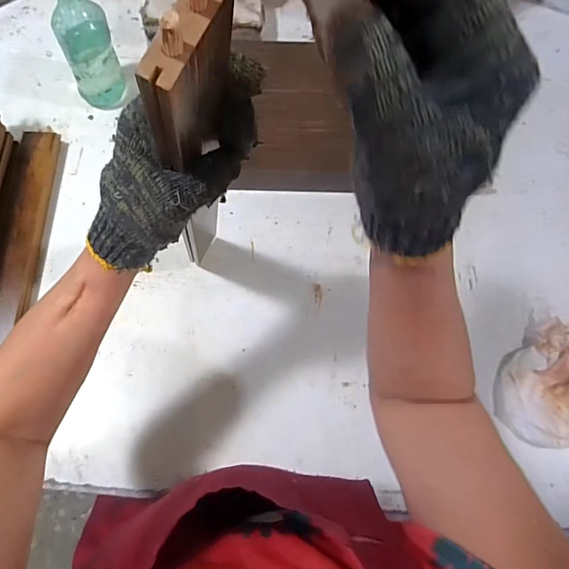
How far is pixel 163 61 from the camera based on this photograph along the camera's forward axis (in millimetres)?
148

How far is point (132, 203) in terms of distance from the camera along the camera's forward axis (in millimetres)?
232

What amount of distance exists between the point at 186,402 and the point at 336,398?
0.665ft

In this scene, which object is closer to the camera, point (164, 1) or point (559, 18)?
point (164, 1)

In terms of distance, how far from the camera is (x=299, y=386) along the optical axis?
57.9 centimetres

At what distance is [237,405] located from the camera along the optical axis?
0.551 m

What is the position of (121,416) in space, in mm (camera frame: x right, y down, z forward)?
(-223, 177, 533)

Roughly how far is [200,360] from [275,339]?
111mm

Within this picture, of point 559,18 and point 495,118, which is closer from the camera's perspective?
point 495,118

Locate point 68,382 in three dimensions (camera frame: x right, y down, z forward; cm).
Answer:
(-16.7, 7.5, 29.8)

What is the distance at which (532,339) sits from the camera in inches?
25.05

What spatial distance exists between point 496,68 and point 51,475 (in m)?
0.597

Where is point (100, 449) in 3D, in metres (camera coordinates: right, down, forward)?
(-0.245, 0.216, 0.517)

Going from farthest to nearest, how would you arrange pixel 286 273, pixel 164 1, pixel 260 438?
1. pixel 164 1
2. pixel 286 273
3. pixel 260 438

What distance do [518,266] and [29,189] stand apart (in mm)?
759

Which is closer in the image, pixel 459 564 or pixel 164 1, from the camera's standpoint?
pixel 459 564

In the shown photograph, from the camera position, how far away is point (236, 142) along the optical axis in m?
0.256

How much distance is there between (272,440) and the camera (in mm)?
546

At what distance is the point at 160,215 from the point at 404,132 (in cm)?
13.4

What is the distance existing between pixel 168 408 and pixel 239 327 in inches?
5.76

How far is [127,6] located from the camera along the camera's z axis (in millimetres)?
761

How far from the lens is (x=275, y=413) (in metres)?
0.559

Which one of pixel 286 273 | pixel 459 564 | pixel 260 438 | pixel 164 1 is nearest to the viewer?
pixel 459 564
